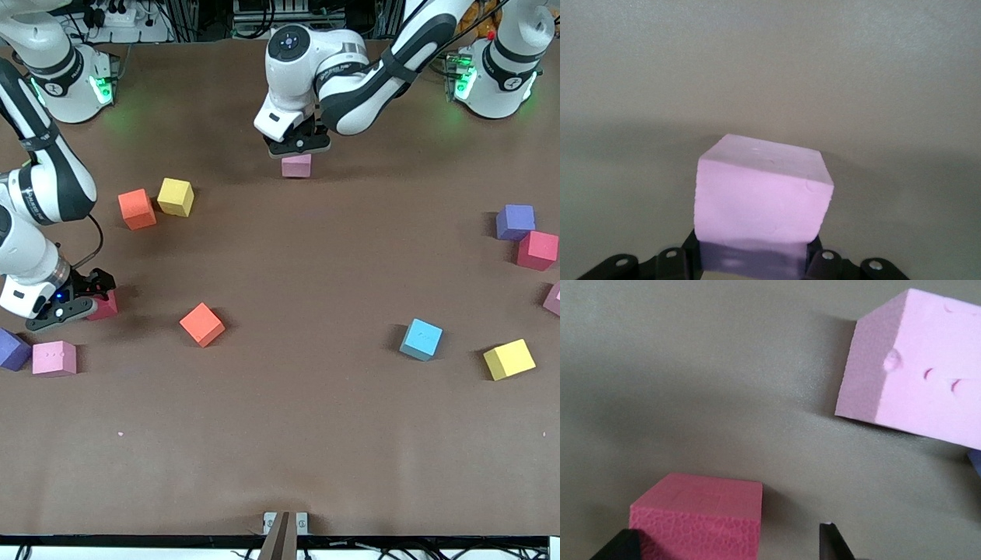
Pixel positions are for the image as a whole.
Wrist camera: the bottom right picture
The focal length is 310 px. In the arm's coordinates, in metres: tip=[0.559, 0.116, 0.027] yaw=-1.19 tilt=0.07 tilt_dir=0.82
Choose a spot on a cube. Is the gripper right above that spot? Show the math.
Cube: at (697, 543)
Going straight down, the gripper lands at: (729, 528)
Offset right in the picture ≈ -0.013 m
Offset up in the picture ≈ 0.005 m, ignoring height (the point only appears below the landing spot because of the viewpoint)
Picture right, in the arm's axes = (cos(yaw), sin(yaw)) = (cos(-1.19), sin(-1.19)) = (0.372, -0.928)
Picture up, in the arm's axes = (-sin(yaw), cos(yaw)) = (0.928, 0.372)
Move = offset right · picture right + offset up · picture up = -0.013 · (0.372, -0.928) + 0.005 · (0.928, 0.372) = (0.000, 0.014) m
New position = tip + move = (0.559, 0.116) + (0.000, 0.014) = (0.559, 0.130) m
Distance to move = √(0.000² + 0.014²) = 0.014 m
Lined up (within 0.02 m)? 0.014 < 0.02, so yes
